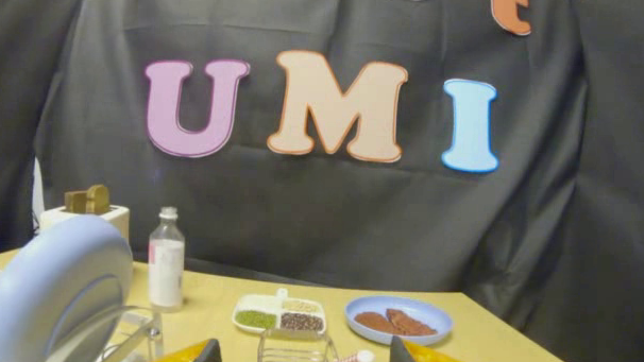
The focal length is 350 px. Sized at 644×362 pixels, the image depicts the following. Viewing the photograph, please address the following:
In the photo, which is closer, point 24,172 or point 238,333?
point 238,333

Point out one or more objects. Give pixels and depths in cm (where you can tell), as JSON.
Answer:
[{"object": "pale blue plate", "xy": [53, 316]}, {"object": "small bottle", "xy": [167, 259], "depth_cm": 51.5}, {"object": "white toaster-like box", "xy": [85, 213]}]

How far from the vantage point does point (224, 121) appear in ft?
3.017

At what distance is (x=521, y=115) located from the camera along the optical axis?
0.951 meters

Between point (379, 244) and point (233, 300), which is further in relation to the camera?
point (379, 244)

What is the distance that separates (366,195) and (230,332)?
0.579 meters

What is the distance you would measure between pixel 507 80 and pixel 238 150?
34.01 inches

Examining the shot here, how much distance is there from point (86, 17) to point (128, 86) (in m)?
0.409

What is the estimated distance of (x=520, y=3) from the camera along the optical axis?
96.9 cm

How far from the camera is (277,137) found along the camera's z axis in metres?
0.933

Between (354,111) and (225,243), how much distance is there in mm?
550

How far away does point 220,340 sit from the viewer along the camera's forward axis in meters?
0.450

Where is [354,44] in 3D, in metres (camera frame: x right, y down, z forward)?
(0.095, -0.462, 0.944)

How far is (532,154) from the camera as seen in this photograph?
910 mm

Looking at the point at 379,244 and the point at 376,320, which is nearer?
the point at 376,320

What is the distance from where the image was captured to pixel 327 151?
0.941m

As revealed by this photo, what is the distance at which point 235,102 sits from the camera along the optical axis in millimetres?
921

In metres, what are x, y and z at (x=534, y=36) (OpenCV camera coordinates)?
(0.749, -0.609, 0.967)
